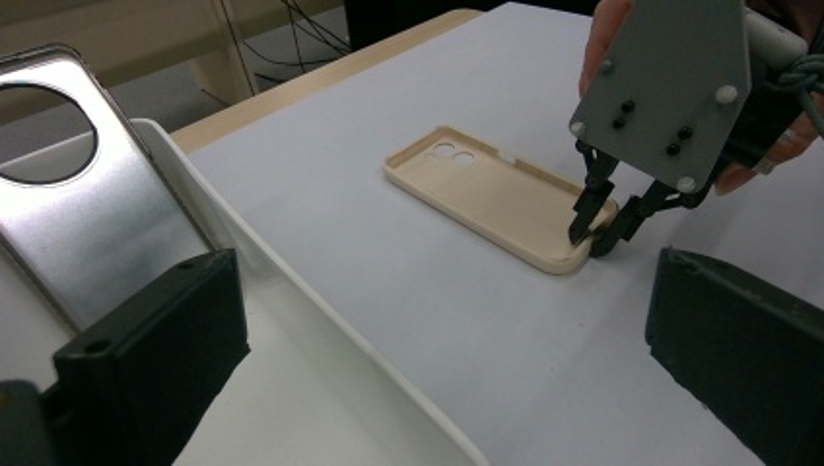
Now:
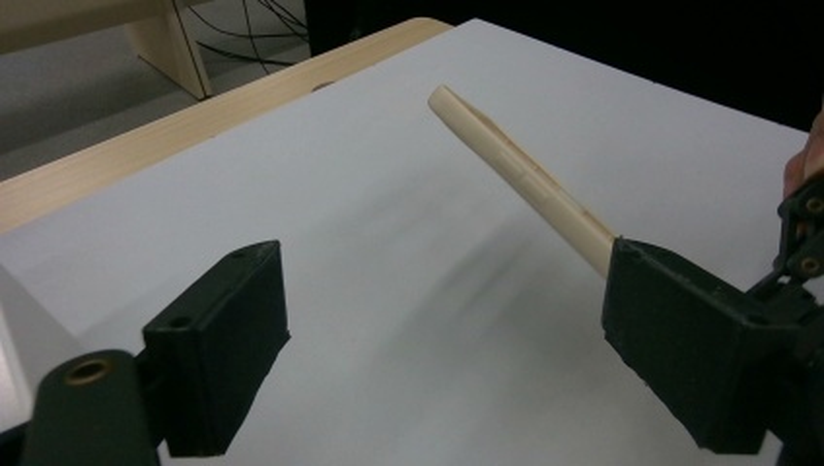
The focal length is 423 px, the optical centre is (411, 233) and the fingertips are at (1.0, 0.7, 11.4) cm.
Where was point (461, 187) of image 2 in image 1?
[506, 123]
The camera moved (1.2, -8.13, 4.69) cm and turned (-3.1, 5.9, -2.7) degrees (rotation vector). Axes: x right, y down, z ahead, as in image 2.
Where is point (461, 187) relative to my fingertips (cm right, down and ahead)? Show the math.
In image 1: (506, 123)
Lens distortion: small
With the camera's turn undone = (506, 123) rotated by (3.1, -5.9, 2.7) degrees = (468, 104)
Disparity in y = 104 - 187 = -83 px
Pixels from centre = 104 - 233 = -129 px
Depth = (focal length * move down - pixels from centre * move ahead) / disparity = (423 * (-8.13) - (-129) * 4.69) / (-83) = (-3438.99 - (-605.01)) / (-83) = -2833.98 / (-83) = 34.1 cm
Right of the camera = (x - centre x) * depth / focal length = (461 - 411) * 34.1 / 423 = 4.0 cm
Down from the camera = (y - centre y) * depth / focal length = (187 - 233) * 34.1 / 423 = -3.7 cm
From the fingertips = (right, down, depth) - fingertips = (4.0, -3.7, 34.1) - (1.0, 0.7, 11.4) = (3.0, -4.4, 22.7) cm
Is that point where the fingertips would close? no
